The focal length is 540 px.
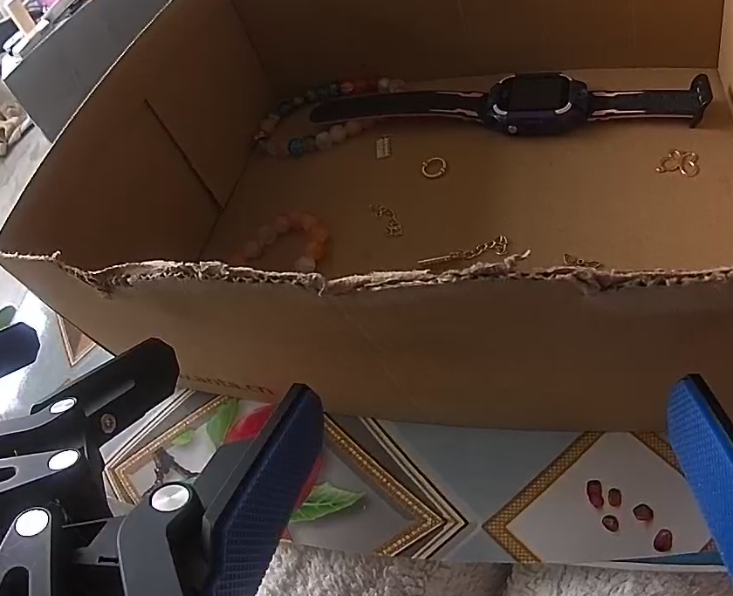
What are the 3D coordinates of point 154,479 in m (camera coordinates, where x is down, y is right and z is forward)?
(0.088, -0.107, 0.239)

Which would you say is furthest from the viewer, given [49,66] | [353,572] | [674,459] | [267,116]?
[49,66]

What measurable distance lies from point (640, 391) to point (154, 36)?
277 mm

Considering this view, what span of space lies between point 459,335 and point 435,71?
0.238 m

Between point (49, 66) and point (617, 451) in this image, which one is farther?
point (49, 66)

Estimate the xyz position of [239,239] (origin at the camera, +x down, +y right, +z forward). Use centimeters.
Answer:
(-3.1, -7.2, 29.6)

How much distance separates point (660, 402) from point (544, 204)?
0.123m

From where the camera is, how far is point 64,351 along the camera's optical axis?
1.006ft

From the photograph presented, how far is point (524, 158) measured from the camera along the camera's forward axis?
25.5 cm

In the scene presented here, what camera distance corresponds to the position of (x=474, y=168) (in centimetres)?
26.2

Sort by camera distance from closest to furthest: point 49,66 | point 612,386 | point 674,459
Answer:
point 612,386 → point 674,459 → point 49,66

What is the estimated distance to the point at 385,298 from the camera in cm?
11.3

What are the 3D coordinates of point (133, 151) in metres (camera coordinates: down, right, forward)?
(-0.069, -0.121, 0.247)

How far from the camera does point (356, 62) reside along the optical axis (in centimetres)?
31.8

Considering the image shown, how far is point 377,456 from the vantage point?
0.205 metres

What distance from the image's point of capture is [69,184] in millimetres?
213

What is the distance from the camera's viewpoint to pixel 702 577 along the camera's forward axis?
0.485 ft

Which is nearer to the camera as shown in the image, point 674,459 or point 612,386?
point 612,386

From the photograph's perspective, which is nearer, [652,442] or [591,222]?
[652,442]

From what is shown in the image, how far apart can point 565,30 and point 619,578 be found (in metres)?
0.274

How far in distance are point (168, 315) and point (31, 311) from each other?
0.860 ft

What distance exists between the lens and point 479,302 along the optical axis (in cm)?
10.6

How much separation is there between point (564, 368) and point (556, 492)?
0.069 m
